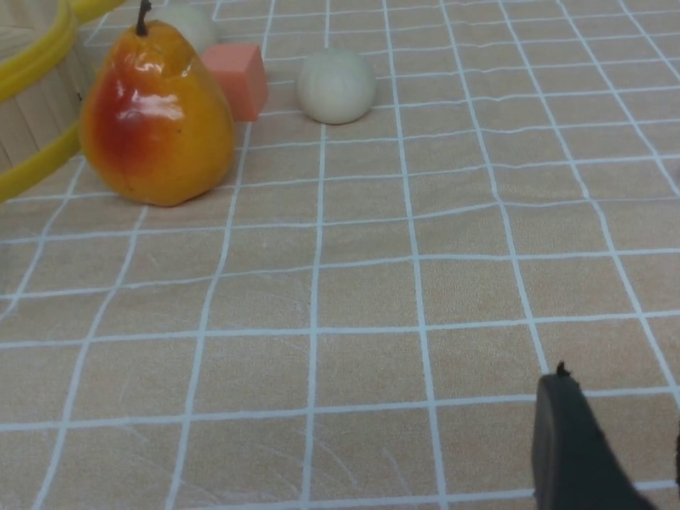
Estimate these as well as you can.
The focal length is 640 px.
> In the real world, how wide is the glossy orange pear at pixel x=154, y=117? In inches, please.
3.1 in
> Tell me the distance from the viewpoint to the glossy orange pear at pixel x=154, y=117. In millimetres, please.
320 mm
